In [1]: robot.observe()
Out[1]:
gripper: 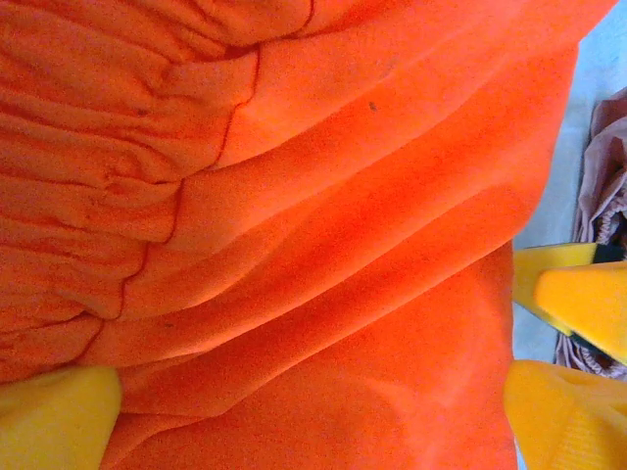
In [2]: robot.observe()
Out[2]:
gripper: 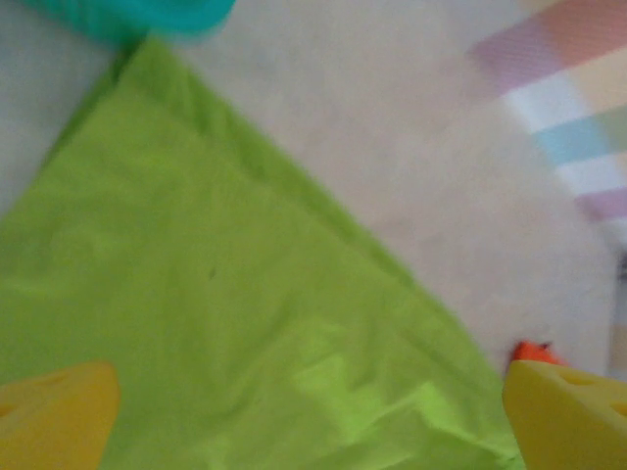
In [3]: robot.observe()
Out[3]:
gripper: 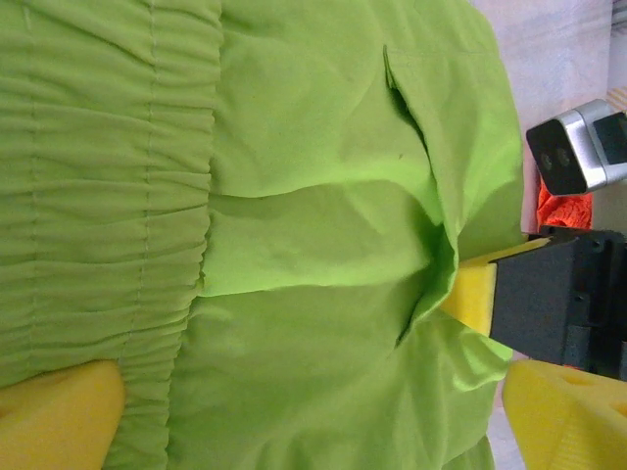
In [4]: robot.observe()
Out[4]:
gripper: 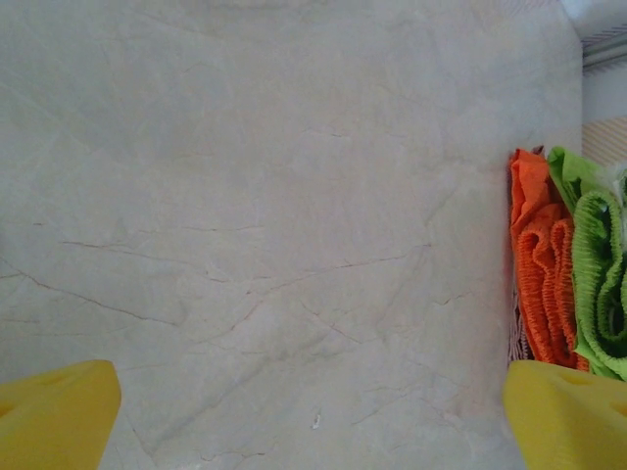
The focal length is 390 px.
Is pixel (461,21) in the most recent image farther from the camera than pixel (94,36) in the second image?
yes
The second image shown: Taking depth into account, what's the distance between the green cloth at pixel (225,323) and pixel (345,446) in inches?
5.6
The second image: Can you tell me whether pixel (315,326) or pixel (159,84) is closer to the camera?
pixel (159,84)
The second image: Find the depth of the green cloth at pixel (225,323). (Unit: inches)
9.9
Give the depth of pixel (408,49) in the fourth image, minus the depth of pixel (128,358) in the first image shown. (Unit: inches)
7.6
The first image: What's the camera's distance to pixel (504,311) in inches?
7.1
